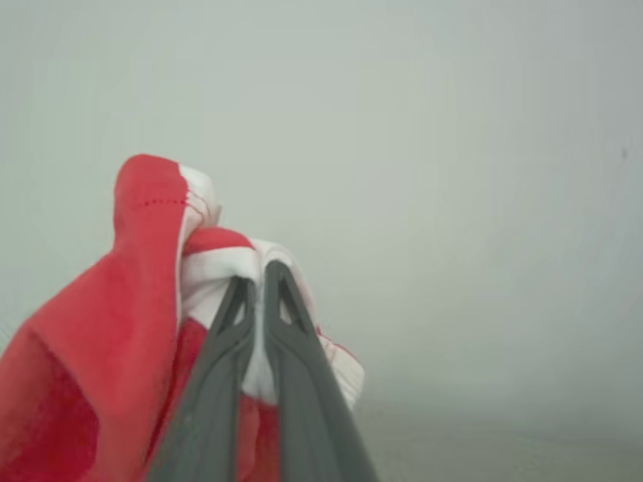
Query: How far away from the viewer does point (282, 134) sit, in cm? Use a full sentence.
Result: Looking through the camera, point (282, 134) is about 44 centimeters away.
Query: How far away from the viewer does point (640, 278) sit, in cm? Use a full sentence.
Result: Looking through the camera, point (640, 278) is about 44 centimeters away.
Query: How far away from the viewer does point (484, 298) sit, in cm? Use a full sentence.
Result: Looking through the camera, point (484, 298) is about 47 centimeters away.
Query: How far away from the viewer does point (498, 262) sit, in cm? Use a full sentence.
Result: Looking through the camera, point (498, 262) is about 45 centimeters away.
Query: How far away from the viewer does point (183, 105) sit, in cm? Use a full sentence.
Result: Looking through the camera, point (183, 105) is about 44 centimeters away.
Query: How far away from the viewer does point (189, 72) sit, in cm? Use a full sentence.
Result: Looking through the camera, point (189, 72) is about 43 centimeters away.
